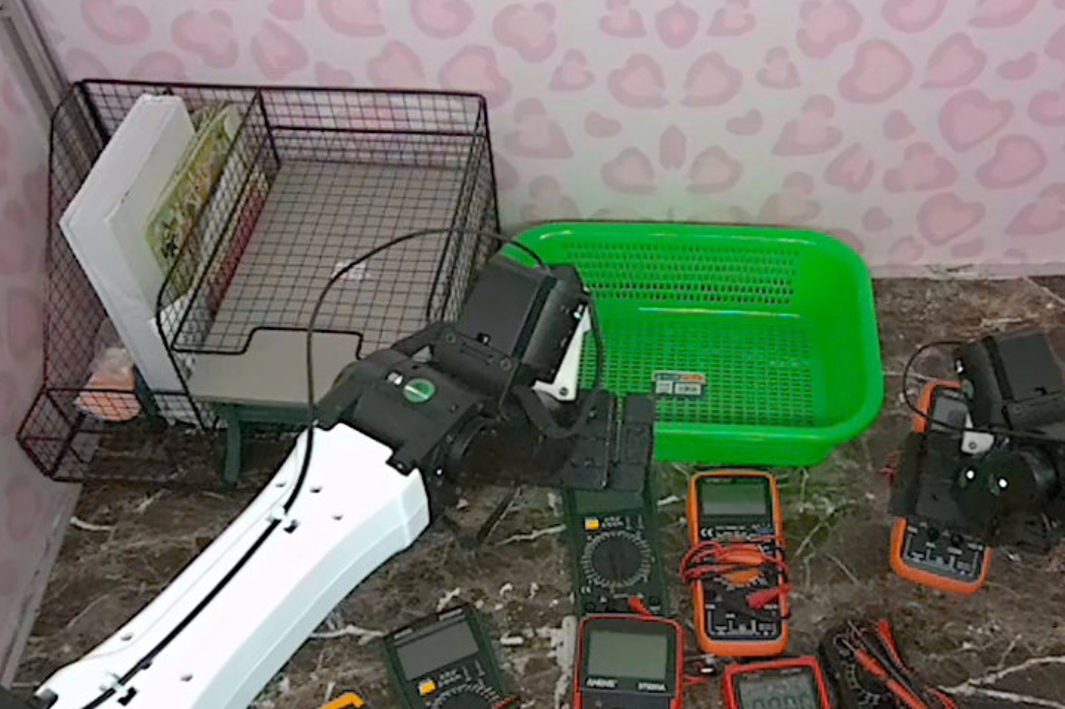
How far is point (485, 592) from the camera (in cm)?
98.9
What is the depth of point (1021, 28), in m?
1.042
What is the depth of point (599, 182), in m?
1.180
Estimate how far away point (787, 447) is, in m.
1.091
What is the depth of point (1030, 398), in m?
0.730
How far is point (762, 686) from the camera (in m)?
0.881
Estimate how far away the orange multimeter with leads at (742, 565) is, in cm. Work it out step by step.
Edges: (742, 471), (742, 659)
Actual size: about 17.2 cm
Apparent size = 659 - 471 = 188 px
Focal length: about 1110 px
Distance = focal length * actual size / apparent size = 1110 * 17.2 / 188 = 101.6 cm
